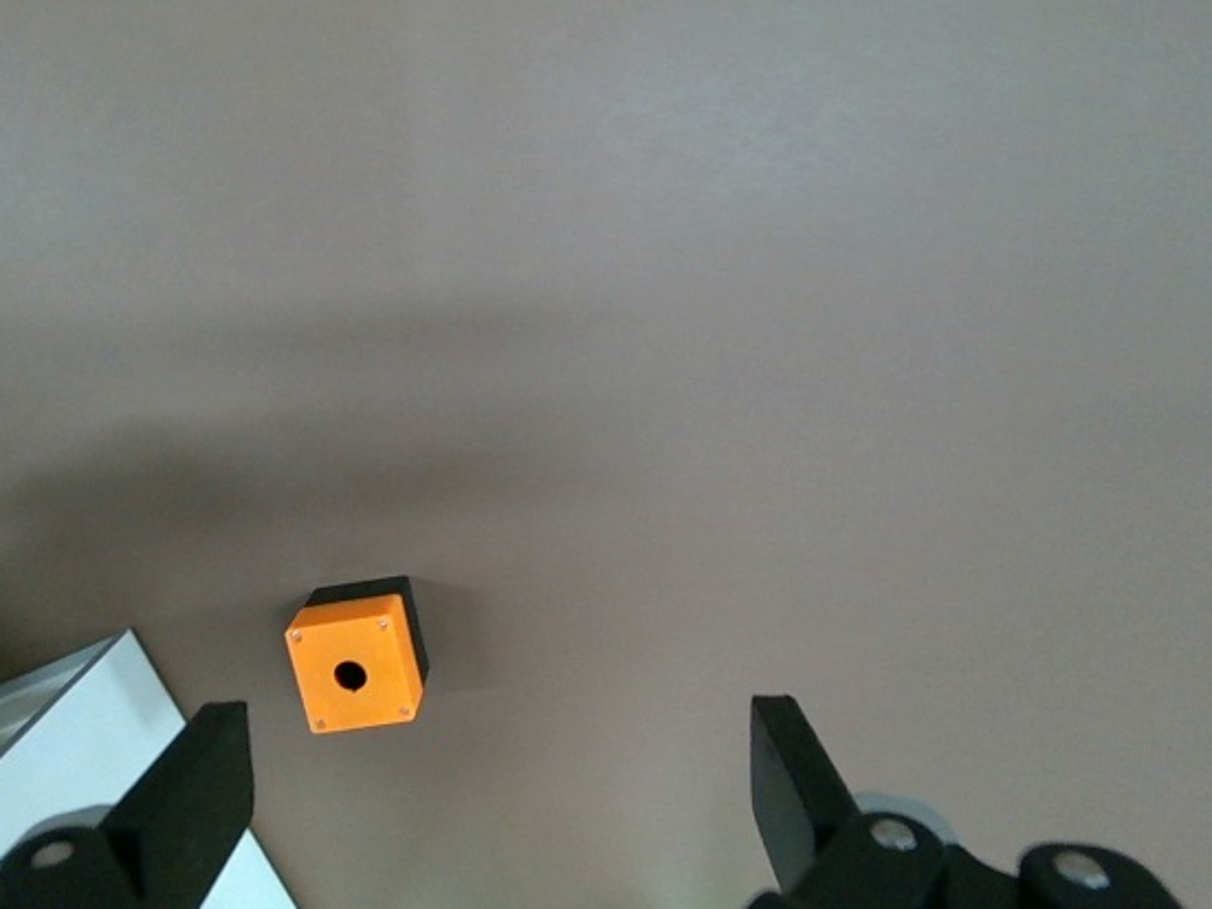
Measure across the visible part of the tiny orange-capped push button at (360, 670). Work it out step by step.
True size ≈ 9.8 cm
Endpoints: (346, 584), (369, 725)
Size in the image = √((369 - 346)² + (725 - 584)²) = 143 px
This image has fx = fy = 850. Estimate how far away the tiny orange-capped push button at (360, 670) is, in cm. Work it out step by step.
Distance from the camera = focal length × true size / size in the image = 850 × 9.8 / 143 = 58.3 cm
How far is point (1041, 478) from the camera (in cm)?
57.6
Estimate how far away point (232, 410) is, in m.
0.585
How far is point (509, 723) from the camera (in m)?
0.635
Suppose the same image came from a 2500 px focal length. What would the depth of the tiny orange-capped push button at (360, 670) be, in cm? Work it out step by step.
Distance from the camera = focal length × true size / size in the image = 2500 × 9.8 / 143 = 171.3 cm
